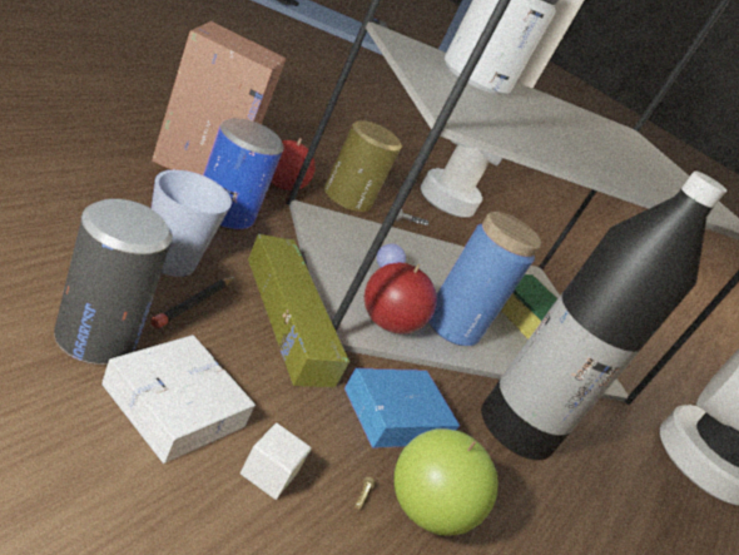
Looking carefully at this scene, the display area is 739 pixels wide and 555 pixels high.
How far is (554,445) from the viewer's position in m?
0.687

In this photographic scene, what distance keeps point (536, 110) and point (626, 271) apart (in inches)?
10.72

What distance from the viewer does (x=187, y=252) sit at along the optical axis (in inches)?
26.19

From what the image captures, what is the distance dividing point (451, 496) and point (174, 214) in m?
0.351

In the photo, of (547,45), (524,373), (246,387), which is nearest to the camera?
(246,387)

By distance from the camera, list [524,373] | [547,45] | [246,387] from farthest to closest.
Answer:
1. [547,45]
2. [524,373]
3. [246,387]

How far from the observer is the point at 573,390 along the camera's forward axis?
25.27 inches

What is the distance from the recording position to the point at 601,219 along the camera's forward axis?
1448 millimetres

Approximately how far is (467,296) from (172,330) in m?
0.319

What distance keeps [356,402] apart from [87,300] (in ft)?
0.840

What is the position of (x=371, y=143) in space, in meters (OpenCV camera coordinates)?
(0.002, -0.179, 0.913)

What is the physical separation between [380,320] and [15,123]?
1.562ft

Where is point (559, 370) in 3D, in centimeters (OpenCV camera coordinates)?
(17.7, 8.7, 63.9)

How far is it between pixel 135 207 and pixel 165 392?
0.145m

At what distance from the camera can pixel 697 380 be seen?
101.2 cm

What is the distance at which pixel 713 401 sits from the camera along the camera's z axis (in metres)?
0.768

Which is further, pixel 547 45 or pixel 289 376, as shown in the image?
pixel 547 45

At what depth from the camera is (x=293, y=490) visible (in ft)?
1.749

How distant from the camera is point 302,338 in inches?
24.79

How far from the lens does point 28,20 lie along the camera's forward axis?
102.1cm

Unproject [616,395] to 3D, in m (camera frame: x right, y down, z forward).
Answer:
(0.310, 0.148, 0.858)
